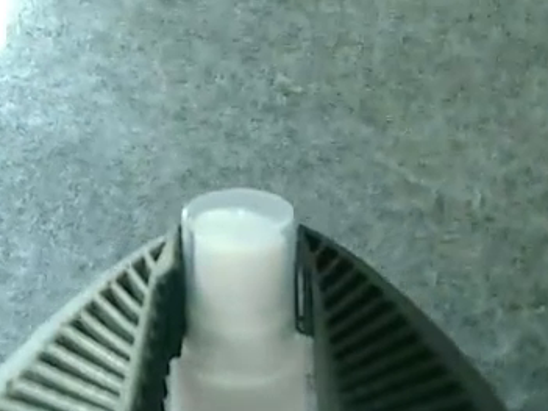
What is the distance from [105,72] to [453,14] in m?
0.187

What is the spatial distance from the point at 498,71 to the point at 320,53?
0.303 ft

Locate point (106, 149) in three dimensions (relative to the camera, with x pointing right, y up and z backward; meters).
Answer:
(-0.081, 0.027, -0.341)

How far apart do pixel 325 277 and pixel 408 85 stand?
0.840ft

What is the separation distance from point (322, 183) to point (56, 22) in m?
0.168

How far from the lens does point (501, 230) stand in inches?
12.80

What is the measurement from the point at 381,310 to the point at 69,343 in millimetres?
47

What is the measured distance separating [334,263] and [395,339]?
2.3 cm

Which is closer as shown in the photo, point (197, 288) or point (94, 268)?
point (197, 288)

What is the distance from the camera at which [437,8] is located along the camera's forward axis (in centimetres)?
37.7

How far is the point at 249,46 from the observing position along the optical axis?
36.8cm

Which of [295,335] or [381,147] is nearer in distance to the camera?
[295,335]

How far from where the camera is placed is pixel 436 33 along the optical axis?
0.370 m

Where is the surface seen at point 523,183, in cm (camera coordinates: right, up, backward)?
(11.9, 1.0, -33.5)

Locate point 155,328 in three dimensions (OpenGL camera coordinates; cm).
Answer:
(-1.9, -1.9, -11.1)

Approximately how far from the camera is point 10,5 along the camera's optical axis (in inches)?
14.92

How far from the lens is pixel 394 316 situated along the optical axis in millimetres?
108

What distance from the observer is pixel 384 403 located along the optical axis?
0.302 ft

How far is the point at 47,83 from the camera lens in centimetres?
35.6

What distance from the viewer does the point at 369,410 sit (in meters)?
0.092

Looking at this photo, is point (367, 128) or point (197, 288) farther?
point (367, 128)
